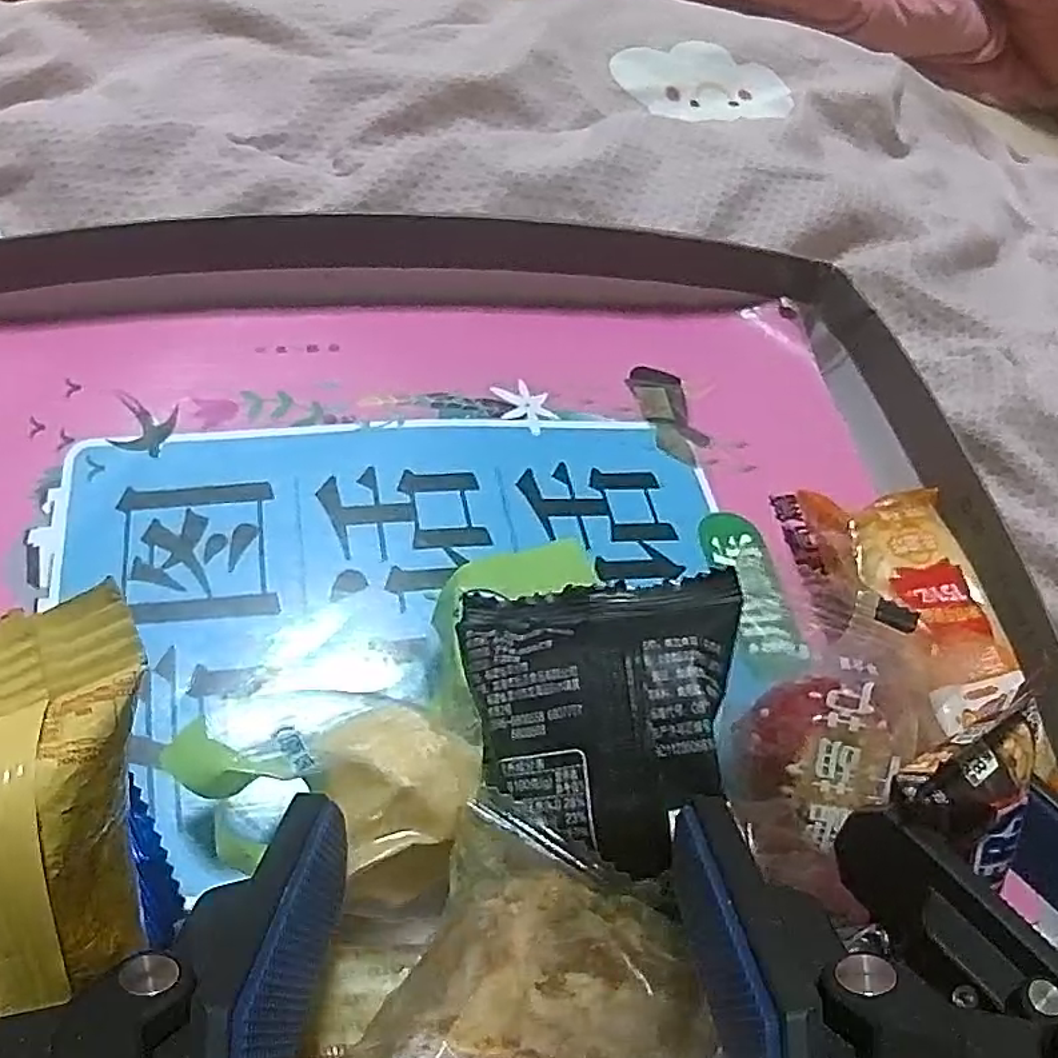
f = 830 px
Pushing the black snack bag at (x=597, y=686) to the yellow snack packet at (x=3, y=722) moves it, in depth from the camera, closer
In this photo, the way the yellow snack packet at (x=3, y=722) must go, left or right, to reach the black snack bag at (x=597, y=686) is right.
